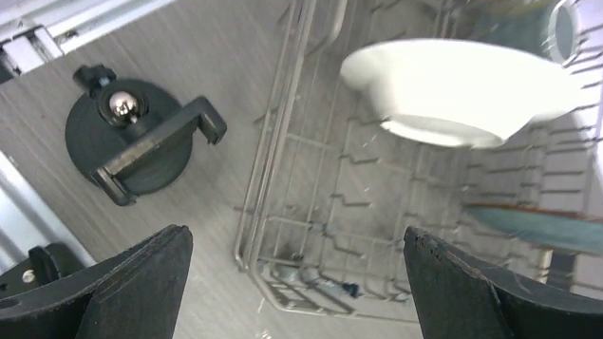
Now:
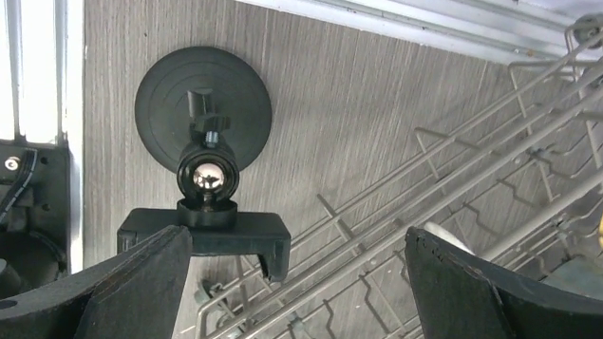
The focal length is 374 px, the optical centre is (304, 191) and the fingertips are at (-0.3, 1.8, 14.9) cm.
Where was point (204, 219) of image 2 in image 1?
[140, 128]
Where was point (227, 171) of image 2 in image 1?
[131, 92]
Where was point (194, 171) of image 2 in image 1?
[110, 108]
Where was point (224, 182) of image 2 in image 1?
[136, 101]
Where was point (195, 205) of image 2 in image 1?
[126, 125]
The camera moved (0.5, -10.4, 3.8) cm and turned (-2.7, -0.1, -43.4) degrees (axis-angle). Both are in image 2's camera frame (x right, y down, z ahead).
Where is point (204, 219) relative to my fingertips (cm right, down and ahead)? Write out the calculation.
In image 1: (140, 128)
Lens distortion: small
With the camera's turn undone = (140, 128) rotated by (2.7, 0.1, 43.4) degrees = (234, 14)
Disparity in y = 14 − 219 = -205 px
Pixels from centre = 14 − 191 = -177 px
Depth = (focal length × move down − pixels from centre × move ahead) ÷ disparity = (374 × (-10.4) − (-177) × 3.8) ÷ (-205) = (-3889.6 − (-672.6)) ÷ (-205) = -3217 ÷ (-205) = 15.7 cm
Right of the camera = (x − centre x) × depth ÷ focal length = (204 − 304) × 15.7 ÷ 374 = -4.2 cm
Down from the camera = (y − centre y) × depth ÷ focal length = (219 − 191) × 15.7 ÷ 374 = 1.2 cm
Offset = (right, down, depth) − fingertips = (-4.2, 1.2, 15.7) − (-0.3, 1.8, 14.9) = (-3.9, -0.6, 0.8) cm
Is that point where the fingertips would close? maybe
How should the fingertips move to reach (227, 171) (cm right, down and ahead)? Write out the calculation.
In image 1: (131, 92)
Lens distortion: small
With the camera's turn undone = (131, 92) rotated by (2.7, 0.1, 43.4) degrees = (252, -20)
Disparity in y = -20 − 171 = -191 px
Pixels from centre = -20 − 191 = -211 px
Depth = (focal length × move down − pixels from centre × move ahead) ÷ disparity = (374 × (-10.4) − (-211) × 3.8) ÷ (-191) = (-3889.6 − (-801.8)) ÷ (-191) = -3087.8 ÷ (-191) = 16.2 cm
Right of the camera = (x − centre x) × depth ÷ focal length = (227 − 304) × 16.2 ÷ 374 = -3.3 cm
Down from the camera = (y − centre y) × depth ÷ focal length = (171 − 191) × 16.2 ÷ 374 = -0.9 cm
Offset = (right, down, depth) − fingertips = (-3.3, -0.9, 16.2) − (-0.3, 1.8, 14.9) = (-3.0, -2.7, 1.3) cm
Is that point where the fingertips would close? no
